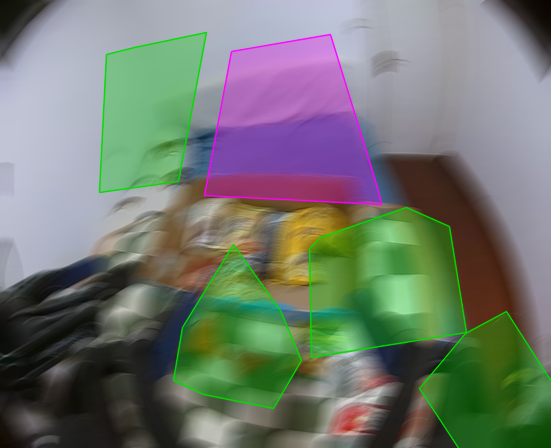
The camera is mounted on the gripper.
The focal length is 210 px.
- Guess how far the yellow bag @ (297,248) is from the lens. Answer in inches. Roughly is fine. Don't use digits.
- Fourteen inches
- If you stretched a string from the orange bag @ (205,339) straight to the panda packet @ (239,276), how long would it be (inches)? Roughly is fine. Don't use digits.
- Five inches
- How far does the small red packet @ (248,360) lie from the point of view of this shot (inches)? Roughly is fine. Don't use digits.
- Eleven inches
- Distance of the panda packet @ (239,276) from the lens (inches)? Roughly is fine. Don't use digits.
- Fourteen inches
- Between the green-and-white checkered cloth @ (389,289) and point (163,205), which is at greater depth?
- Point (163,205)
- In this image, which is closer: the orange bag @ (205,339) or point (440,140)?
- The orange bag @ (205,339)
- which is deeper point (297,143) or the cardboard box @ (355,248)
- Point (297,143)
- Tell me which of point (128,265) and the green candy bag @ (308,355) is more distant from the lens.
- The green candy bag @ (308,355)
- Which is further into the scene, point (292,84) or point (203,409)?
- Point (292,84)
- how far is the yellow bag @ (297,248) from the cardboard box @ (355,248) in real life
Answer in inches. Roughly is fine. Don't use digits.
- Four inches
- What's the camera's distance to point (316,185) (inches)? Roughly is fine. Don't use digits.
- Fifteen inches
